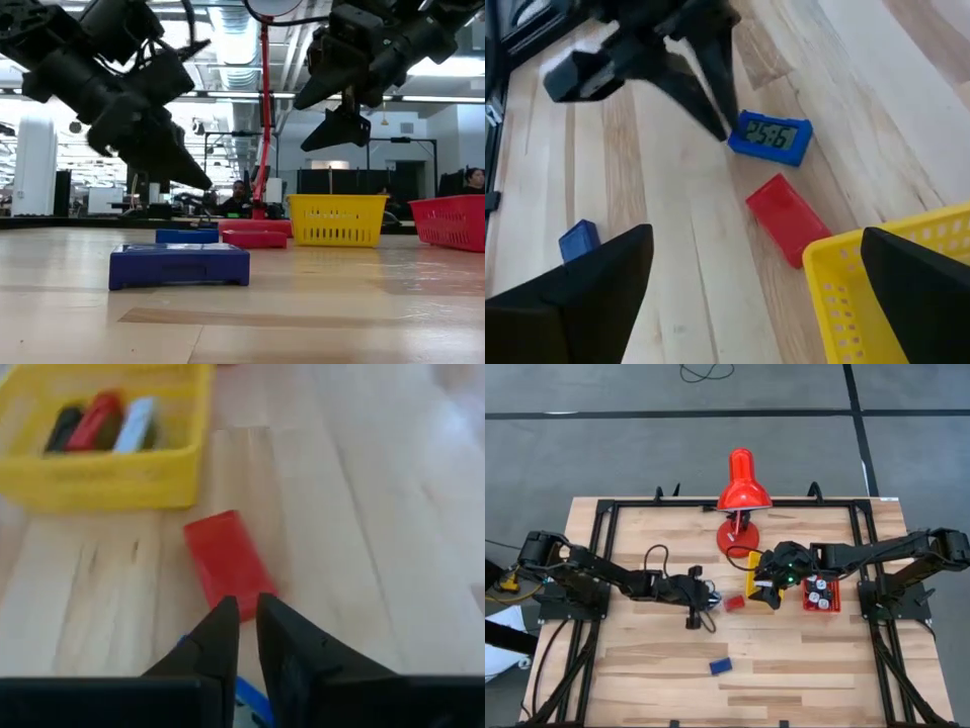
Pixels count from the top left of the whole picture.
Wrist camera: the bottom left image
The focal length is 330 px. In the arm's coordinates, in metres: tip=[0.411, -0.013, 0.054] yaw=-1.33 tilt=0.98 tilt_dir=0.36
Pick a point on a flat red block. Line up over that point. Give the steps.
Flat red block: pixel (226, 561)
Where the gripper would land: (262, 662)
Gap right in the picture: about -0.014 m
Gap up in the picture: about 0.048 m
Picture right, in the arm's axes = (cos(yaw), sin(yaw)) = (cos(-1.33), sin(-1.33)) = (0.238, -0.971)
Picture up, in the arm's axes = (-sin(yaw), cos(yaw)) = (0.971, 0.238)
Move = gap right * picture right + gap up * picture up = -0.014 * (0.238, -0.971) + 0.048 * (0.971, 0.238) = (0.043, 0.025) m
New position = tip + move = (0.411, -0.013) + (0.043, 0.025) = (0.454, 0.012) m
Distance to move = sqrt(0.043^2 + 0.025^2) = 0.050 m
Lined up to begin with (within 0.02 m)? 0.050 >= 0.02, so no
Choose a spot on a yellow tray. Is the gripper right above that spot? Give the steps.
Yellow tray: pixel (76, 471)
Where the gripper would land: (262, 662)
Gap right in the picture: about -0.090 m
Gap up in the picture: about 0.090 m
Picture right, in the arm's axes = (cos(yaw), sin(yaw)) = (cos(-1.33), sin(-1.33)) = (0.238, -0.971)
Picture up, in the arm's axes = (-sin(yaw), cos(yaw)) = (0.971, 0.238)
Move = gap right * picture right + gap up * picture up = -0.090 * (0.238, -0.971) + 0.090 * (0.971, 0.238) = (0.066, 0.109) m
New position = tip + move = (0.411, -0.013) + (0.066, 0.109) = (0.477, 0.096) m
Distance to move = sqrt(0.066^2 + 0.109^2) = 0.127 m
Lined up (within 0.02 m)? 0.127 >= 0.02, so no
